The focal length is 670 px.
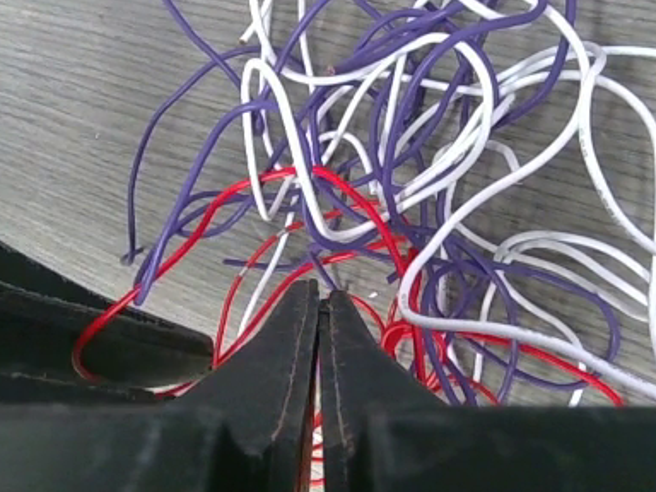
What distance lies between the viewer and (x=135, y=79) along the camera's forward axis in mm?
219

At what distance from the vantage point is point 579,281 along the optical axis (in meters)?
0.163

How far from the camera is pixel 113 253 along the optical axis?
0.246 m

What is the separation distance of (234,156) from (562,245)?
0.101 meters

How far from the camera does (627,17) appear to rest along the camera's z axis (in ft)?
0.471

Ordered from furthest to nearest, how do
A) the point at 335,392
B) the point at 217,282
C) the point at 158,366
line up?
1. the point at 217,282
2. the point at 158,366
3. the point at 335,392

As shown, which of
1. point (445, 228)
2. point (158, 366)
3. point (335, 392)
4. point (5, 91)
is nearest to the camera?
point (335, 392)

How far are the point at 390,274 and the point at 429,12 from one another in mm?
73

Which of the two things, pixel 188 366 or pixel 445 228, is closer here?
pixel 445 228

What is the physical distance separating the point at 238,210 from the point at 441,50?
8.9 cm

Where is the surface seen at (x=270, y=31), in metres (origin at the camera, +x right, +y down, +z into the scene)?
(-0.016, -0.061, 0.188)

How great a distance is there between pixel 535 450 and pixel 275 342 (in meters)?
0.075

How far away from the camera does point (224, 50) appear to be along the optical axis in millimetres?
199

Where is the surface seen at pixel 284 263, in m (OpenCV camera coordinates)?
(-0.013, 0.005, 0.207)

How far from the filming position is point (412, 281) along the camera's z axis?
0.158m

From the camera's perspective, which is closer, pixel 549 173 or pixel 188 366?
pixel 549 173

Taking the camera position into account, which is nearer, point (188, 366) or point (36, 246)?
point (188, 366)

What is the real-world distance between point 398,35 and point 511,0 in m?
0.027

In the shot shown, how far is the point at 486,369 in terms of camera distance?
180 millimetres

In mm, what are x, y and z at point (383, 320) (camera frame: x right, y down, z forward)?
(16, 21, 195)

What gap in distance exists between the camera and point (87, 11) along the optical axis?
0.731 feet

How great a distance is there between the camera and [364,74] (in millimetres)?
157
